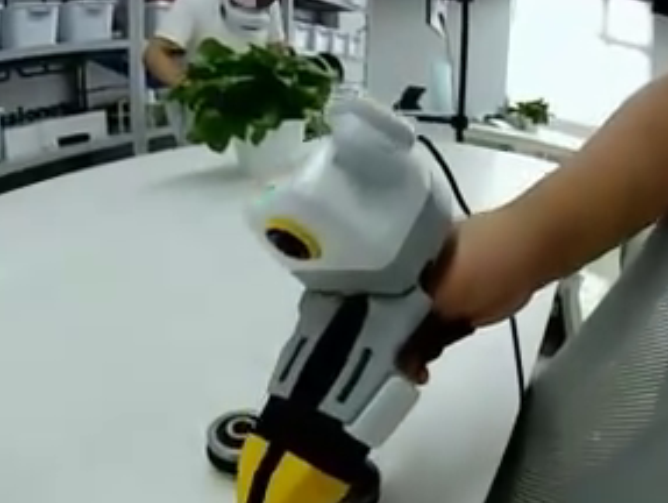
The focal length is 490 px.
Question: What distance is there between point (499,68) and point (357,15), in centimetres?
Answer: 166.2

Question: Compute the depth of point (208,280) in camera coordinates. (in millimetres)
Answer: 511

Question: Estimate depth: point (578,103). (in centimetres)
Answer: 476.4

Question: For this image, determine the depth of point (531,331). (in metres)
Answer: 0.438

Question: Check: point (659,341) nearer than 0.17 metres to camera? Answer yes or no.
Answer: No.

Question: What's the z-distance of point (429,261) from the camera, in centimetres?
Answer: 22.3

